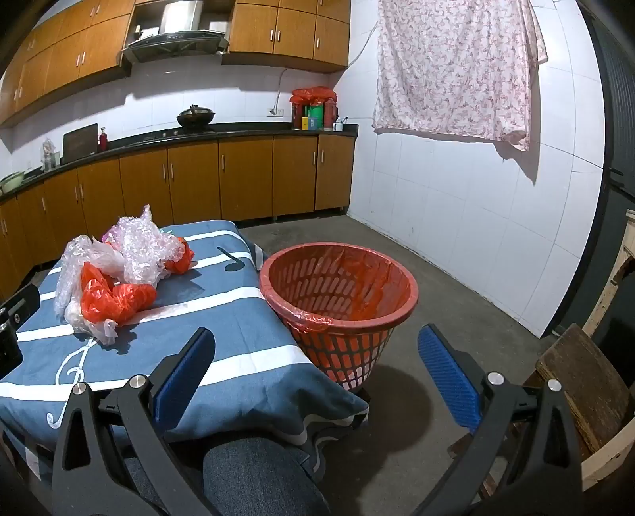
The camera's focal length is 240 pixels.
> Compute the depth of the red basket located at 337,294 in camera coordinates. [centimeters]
The red basket located at 337,294 sits about 59.2 centimeters away.
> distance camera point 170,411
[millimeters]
Looks like 60 millimeters.
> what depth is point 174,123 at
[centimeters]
It's roughly 167.2 centimeters from the lens.
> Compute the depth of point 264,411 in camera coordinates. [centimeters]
Somewhere near 21.5 centimeters.
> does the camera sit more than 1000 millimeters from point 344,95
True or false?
True
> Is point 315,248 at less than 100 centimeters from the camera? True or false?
True
